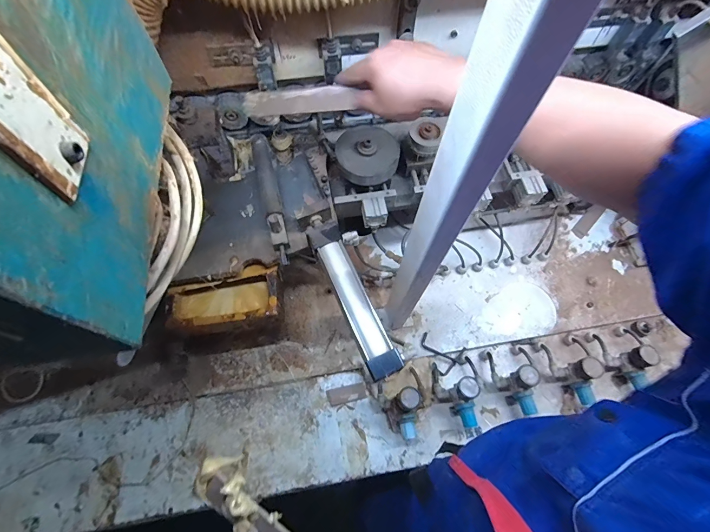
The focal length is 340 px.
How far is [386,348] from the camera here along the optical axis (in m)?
0.468

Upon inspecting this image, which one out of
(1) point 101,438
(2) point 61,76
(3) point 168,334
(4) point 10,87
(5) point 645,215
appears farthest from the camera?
(1) point 101,438

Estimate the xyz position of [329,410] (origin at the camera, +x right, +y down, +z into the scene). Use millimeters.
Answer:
(-53, 300, 697)

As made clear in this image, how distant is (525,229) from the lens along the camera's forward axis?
864 mm

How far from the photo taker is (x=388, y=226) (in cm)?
85.3

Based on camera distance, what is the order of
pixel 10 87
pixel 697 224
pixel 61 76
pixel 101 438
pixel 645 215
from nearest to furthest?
pixel 10 87
pixel 61 76
pixel 697 224
pixel 645 215
pixel 101 438

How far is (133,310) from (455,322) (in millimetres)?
663

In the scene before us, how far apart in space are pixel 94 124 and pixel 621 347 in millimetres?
977

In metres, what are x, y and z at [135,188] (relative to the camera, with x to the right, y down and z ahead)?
(-0.166, -0.059, 0.253)

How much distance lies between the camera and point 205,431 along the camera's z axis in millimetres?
685

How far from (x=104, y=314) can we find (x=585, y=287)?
91.7cm

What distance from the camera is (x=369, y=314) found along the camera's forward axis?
493 millimetres

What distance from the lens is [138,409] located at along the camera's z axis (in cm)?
70.0

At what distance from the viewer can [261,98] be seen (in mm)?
530

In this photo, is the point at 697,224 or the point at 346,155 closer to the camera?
the point at 697,224

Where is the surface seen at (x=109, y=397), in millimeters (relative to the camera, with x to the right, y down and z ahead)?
(-511, 274, 699)

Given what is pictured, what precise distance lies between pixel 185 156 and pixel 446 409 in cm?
64.7

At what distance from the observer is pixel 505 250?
811 mm

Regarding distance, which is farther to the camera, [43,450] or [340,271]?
[43,450]

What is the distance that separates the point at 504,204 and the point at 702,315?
0.507 m

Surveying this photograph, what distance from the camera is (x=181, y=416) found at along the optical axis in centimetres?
69.4

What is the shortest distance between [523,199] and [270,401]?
2.244 ft
